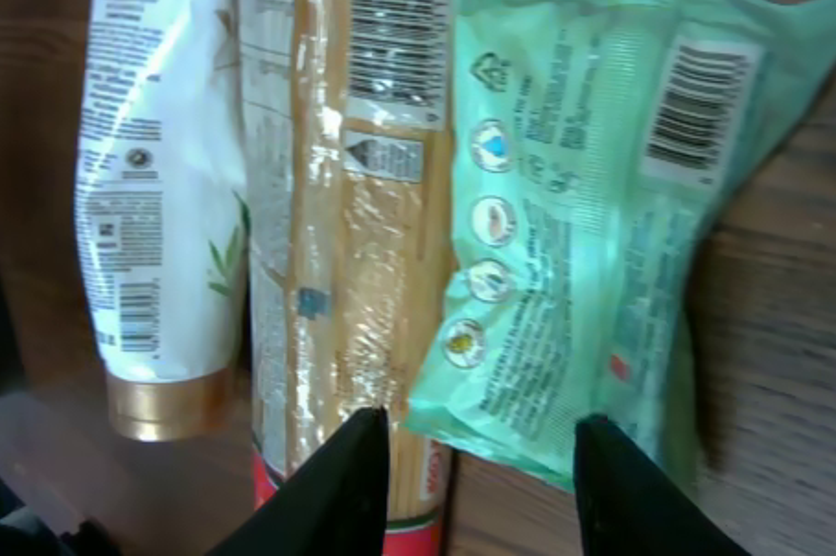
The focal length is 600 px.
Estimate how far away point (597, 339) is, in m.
0.133
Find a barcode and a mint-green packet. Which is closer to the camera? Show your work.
Barcode: at (135, 291), depth ≈ 21.6 cm
Mint-green packet: at (639, 76), depth ≈ 11.9 cm
Compare the depths: 11.9 < 21.6
Closer to the camera: mint-green packet
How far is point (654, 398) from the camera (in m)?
0.126
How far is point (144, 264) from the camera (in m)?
0.217
